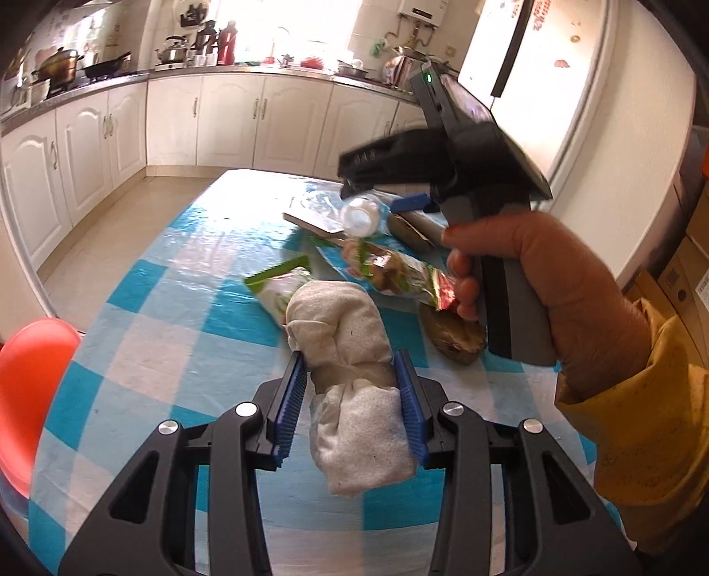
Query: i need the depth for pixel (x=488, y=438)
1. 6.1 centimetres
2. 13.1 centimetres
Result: 1.
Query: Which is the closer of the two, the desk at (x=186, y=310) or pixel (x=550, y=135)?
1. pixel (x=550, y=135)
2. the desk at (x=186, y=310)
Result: 2.
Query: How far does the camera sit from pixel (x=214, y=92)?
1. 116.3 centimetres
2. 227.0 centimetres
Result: 1.
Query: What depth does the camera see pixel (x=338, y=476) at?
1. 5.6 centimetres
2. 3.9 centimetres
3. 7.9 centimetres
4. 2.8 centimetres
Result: 3.
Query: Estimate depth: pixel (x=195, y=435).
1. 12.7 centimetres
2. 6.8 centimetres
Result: 2.
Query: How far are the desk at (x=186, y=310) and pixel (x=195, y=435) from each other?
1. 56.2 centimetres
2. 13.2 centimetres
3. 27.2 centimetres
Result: 2.
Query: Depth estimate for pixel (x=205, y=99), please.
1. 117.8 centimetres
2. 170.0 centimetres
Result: 1.
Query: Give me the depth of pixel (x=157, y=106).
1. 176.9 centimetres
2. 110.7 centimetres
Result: 2.
